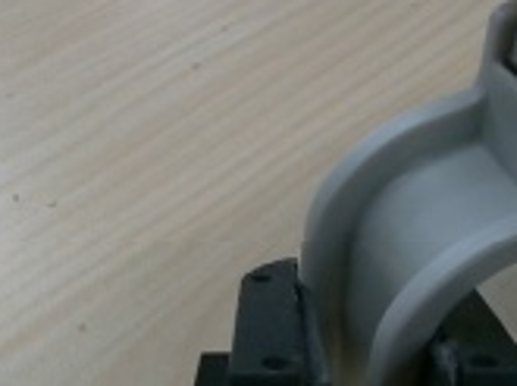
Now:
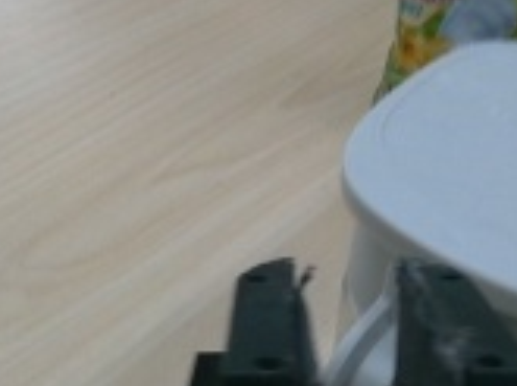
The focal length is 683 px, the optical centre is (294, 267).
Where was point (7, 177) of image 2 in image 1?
[293, 120]
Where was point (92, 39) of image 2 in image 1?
out of view
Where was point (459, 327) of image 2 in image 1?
on the gripper
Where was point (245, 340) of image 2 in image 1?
on the gripper
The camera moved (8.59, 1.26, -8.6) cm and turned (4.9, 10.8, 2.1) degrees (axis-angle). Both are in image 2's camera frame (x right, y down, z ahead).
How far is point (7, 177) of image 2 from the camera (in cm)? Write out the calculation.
Match in image 1: (293, 120)
Lens distortion: small
Without the rotation = (293, 120) rotated by (-4.9, -10.8, -2.1) degrees = (159, 181)
Disparity in x = 159 - 7 = 152 px
Pixels from centre = 159 - 294 = -135 px
Depth = (focal length * move right - pixels from centre * move ahead) / disparity = (683 * 8.59 - (-135) * (-8.6)) / 152 = (5866.97 - 1161) / 152 = 4705.97 / 152 = 31.0 cm
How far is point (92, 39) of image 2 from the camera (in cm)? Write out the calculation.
Match in image 1: out of view, so can't triangulate
Estimated depth ≈ 39.2 cm
